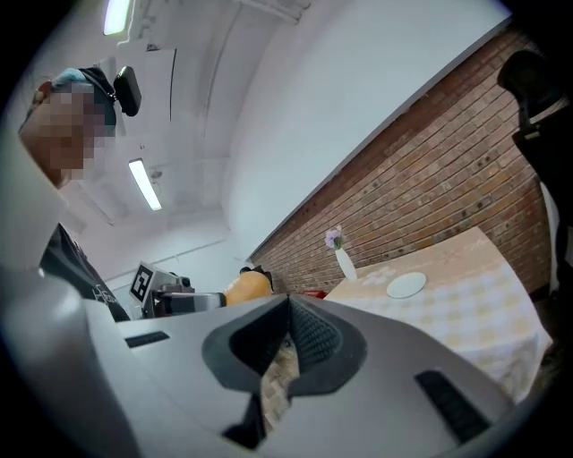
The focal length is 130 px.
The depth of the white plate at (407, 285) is 0.39 meters.
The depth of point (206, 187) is 2.83 meters.
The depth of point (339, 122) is 0.71 meters.
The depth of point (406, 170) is 0.61 meters.
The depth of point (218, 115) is 1.53 meters.
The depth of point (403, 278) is 0.45 meters.
